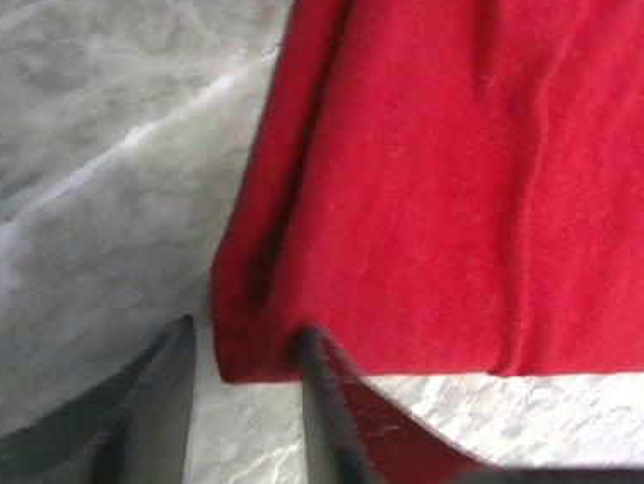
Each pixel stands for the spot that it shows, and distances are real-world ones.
Compute the norm of the vector from pixel (x=344, y=253) to pixel (x=274, y=351). No need to be exact.
Answer: 27 millimetres.
From the camera's point of view, how much farther is pixel (x=451, y=134) than pixel (x=127, y=354)? No need to be exact.
Answer: 24 millimetres.
Say which is nearer to the lens: pixel (x=344, y=253) or pixel (x=286, y=447).
Answer: Pixel (x=344, y=253).
Pixel (x=269, y=55) from pixel (x=451, y=134), distance? No need to be exact.
Answer: 52 millimetres.
Pixel (x=274, y=351) — depth? No need to be exact.
Answer: 152 millimetres.
What's the camera's distance to pixel (x=269, y=55)? No need to be exact.
Answer: 139 millimetres.
Is pixel (x=140, y=317) more than 90 millimetres from where the picture was taken? Return a boolean.
Answer: True
